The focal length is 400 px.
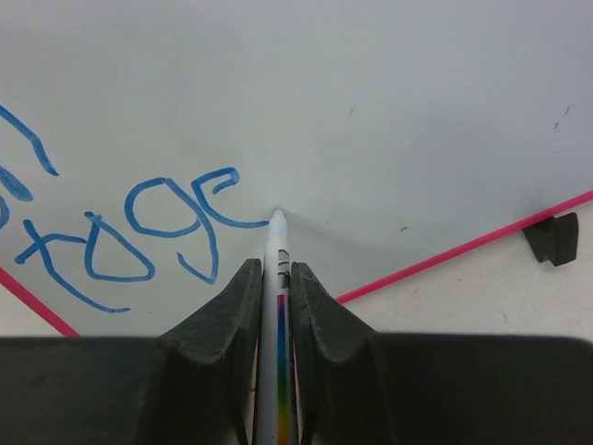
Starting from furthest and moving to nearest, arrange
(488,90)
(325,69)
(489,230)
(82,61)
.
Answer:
(489,230), (488,90), (325,69), (82,61)

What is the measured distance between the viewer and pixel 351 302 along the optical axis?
0.25 m

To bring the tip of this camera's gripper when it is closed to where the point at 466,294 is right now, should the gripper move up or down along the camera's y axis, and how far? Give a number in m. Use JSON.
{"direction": "down", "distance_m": 0.025}

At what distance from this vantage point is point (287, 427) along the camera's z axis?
0.280 ft

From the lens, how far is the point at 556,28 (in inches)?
6.42

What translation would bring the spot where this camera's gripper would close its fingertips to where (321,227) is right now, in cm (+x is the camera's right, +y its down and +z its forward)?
(2.0, -1.6, 4.5)

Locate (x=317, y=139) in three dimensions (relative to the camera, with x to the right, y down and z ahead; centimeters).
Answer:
(0.9, -3.4, 16.7)

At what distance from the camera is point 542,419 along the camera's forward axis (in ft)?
0.10

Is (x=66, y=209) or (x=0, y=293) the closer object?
(x=66, y=209)

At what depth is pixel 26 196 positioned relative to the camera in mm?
153

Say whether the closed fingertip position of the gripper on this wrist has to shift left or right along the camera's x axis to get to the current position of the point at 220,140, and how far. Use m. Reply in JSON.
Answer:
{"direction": "left", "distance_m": 0.022}

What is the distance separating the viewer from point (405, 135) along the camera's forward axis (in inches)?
6.92

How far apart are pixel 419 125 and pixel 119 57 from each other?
121 mm

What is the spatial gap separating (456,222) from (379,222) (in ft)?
0.14

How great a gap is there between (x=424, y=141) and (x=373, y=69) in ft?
0.14

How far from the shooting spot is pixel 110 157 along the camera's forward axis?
0.15m

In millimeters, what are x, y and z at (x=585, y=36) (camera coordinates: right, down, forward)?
(119, -77, 168)

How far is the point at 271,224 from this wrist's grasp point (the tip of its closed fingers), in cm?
3.4

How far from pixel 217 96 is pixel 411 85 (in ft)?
0.26

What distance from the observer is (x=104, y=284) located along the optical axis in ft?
0.61

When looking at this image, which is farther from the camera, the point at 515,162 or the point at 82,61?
the point at 515,162

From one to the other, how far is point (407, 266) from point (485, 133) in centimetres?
8.0

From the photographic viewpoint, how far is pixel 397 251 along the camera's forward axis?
0.707 feet

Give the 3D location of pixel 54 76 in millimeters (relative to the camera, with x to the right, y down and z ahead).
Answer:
(-82, -50, 132)

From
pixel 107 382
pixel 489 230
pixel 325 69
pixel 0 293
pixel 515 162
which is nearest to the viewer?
pixel 107 382

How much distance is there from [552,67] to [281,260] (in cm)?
14.3

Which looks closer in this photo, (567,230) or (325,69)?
(325,69)
